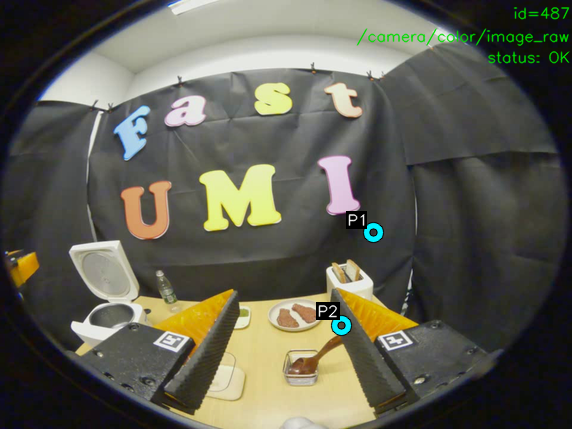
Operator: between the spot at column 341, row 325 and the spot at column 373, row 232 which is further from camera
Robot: spot at column 373, row 232
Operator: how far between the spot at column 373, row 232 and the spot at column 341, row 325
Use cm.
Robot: 91.9
